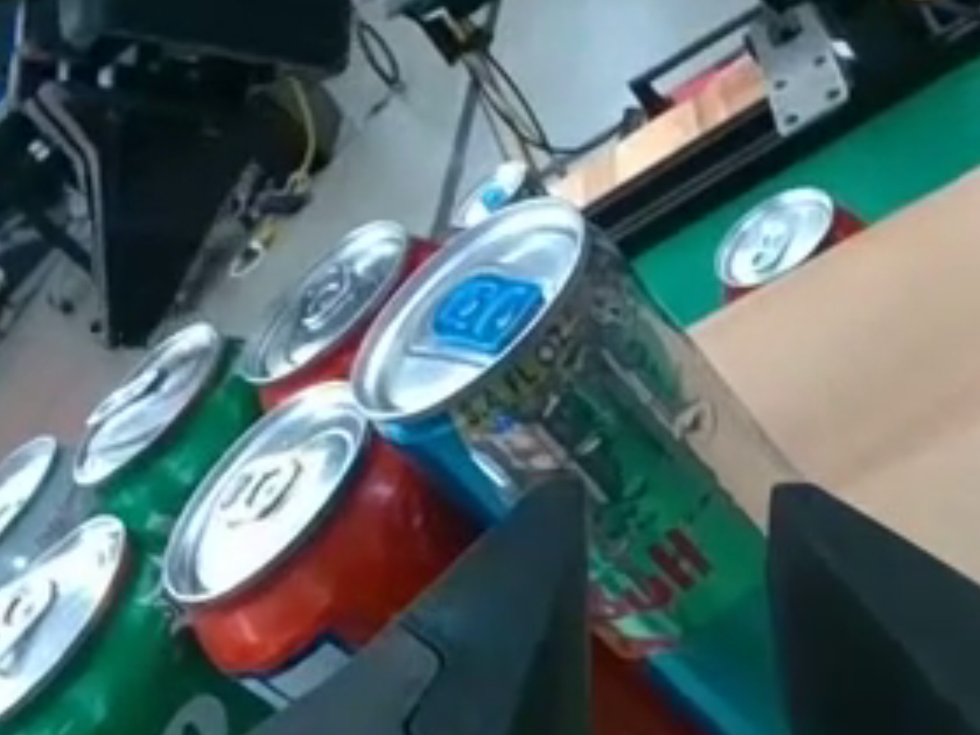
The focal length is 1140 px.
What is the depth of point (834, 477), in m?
0.307
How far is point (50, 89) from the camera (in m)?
0.295
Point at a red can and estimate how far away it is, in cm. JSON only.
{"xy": [299, 355], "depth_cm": 26.2}
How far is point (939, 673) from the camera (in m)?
0.068
